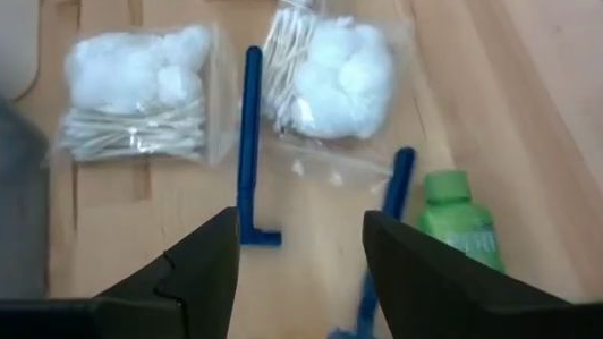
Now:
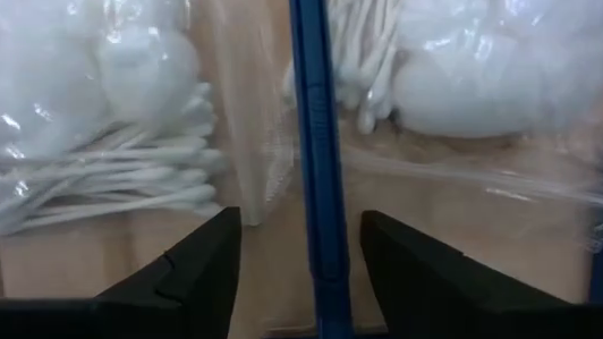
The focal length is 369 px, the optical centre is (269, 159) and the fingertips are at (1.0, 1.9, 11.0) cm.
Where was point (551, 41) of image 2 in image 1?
[359, 95]
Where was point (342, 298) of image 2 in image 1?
[249, 198]
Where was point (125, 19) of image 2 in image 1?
[172, 64]
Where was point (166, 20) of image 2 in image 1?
[189, 66]
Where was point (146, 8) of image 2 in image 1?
[182, 60]
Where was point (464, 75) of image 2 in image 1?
[320, 107]
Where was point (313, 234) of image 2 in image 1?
[239, 167]
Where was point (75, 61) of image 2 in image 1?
[147, 78]
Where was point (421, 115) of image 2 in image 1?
[301, 124]
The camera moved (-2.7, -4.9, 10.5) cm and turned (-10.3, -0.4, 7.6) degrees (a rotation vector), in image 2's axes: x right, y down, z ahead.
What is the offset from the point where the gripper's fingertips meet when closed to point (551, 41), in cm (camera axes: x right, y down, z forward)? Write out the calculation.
In image 1: (359, 95)
Lens distortion: small
Without the rotation = (359, 95) rotated by (10.3, 0.4, -7.6) degrees = (352, 11)
Disparity in x = 352 − 551 = -199 px
Pixels from centre = 352 − 269 = 83 px
Depth = (focal length × move right − pixels from centre × move ahead) / disparity = (369 × (-2.7) − 83 × 10.5) / (-199) = (-996.3 − 871.5) / (-199) = -1867.8 / (-199) = 9.4 cm
Right of the camera = (x − centre x) × depth / focal length = (551 − 269) × 9.4 / 369 = 7.2 cm
Down from the camera = (y − centre y) × depth / focal length = (41 − 159) × 9.4 / 369 = -3.0 cm
From the fingertips = (right, down, depth) − fingertips = (7.2, -3.0, 9.4) − (1.0, 1.9, 11.0) = (6.2, -4.9, -1.6) cm
Would the fingertips close on that exact spot? no
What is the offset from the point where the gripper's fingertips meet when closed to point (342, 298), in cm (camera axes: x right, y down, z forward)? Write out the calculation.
In image 1: (249, 198)
Lens distortion: small
Without the rotation = (249, 198) rotated by (10.3, 0.4, -7.6) degrees = (253, 134)
Disparity in y = 134 − 298 = -164 px
Pixels from centre = 134 − 159 = -25 px
Depth = (focal length × move down − pixels from centre × move ahead) / disparity = (369 × (-4.9) − (-25) × 10.5) / (-164) = (-1808.1 − (-262.5)) / (-164) = -1545.6 / (-164) = 9.4 cm
Right of the camera = (x − centre x) × depth / focal length = (342 − 269) × 9.4 / 369 = 1.9 cm
Down from the camera = (y − centre y) × depth / focal length = (298 − 159) × 9.4 / 369 = 3.5 cm
From the fingertips = (right, down, depth) − fingertips = (1.9, 3.5, 9.4) − (1.0, 1.9, 11.0) = (0.9, 1.6, -1.6) cm
Would the fingertips close on that exact spot? maybe
